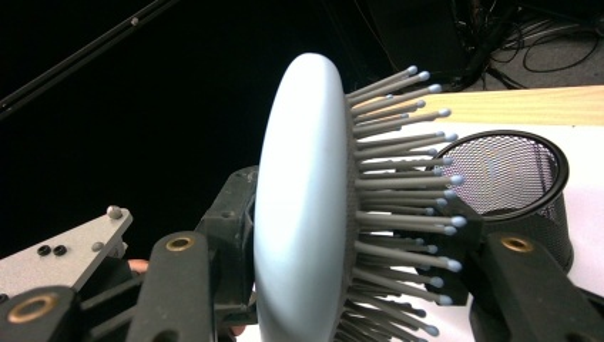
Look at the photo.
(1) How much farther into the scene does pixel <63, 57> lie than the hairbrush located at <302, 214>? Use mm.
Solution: About 826 mm.
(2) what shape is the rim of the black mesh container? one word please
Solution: round
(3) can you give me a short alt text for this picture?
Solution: a close-up of a robot gripper with a pale blue hairbrush, with a black mesh holder on the table behind it.
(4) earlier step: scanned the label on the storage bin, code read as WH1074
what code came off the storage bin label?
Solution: WH1074
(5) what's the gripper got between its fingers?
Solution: a light blue hairbrush
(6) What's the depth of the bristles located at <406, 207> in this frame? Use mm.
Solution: About 82 mm.
